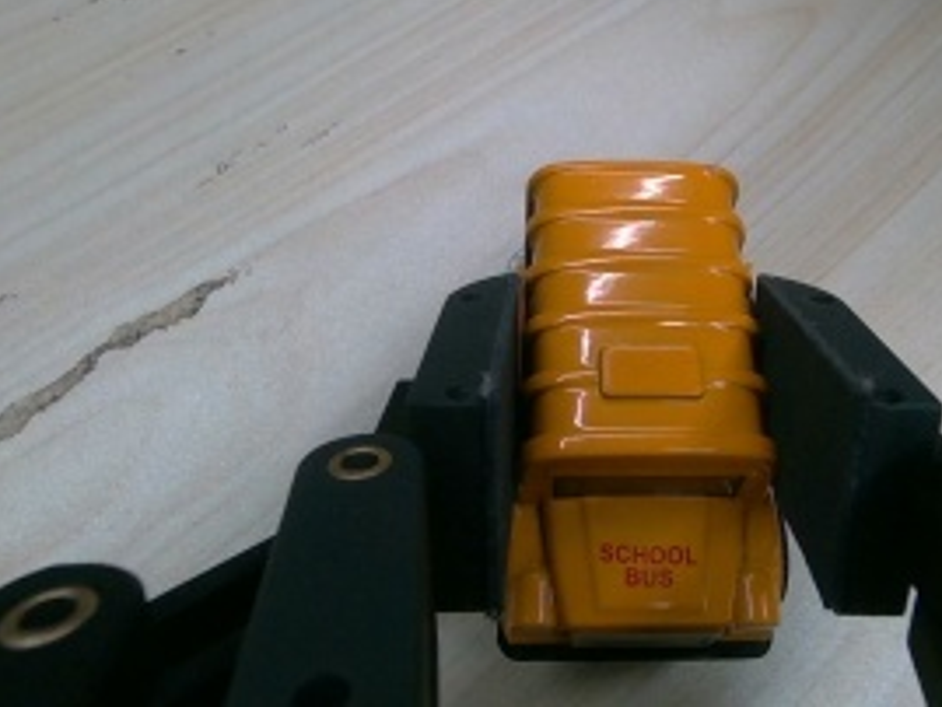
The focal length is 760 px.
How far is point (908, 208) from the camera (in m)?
0.16
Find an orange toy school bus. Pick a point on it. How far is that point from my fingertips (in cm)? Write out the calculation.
Where the fingertips would meet: at (635, 337), depth: about 11.4 cm
Orange toy school bus: at (646, 533), depth: about 8.8 cm
Ahead = object depth - fingertip depth = 8.8 - 11.4 = -2.6 cm
Right of the fingertips: about -0.1 cm
Down from the fingertips: about 2.1 cm
Straight-line distance = sqrt(ahead^2 + right^2 + down^2) = sqrt((-2.6)^2 + (-0.1)^2 + 2.1^2) = 3.3 cm
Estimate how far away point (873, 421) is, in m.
0.07
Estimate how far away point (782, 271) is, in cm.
15.1
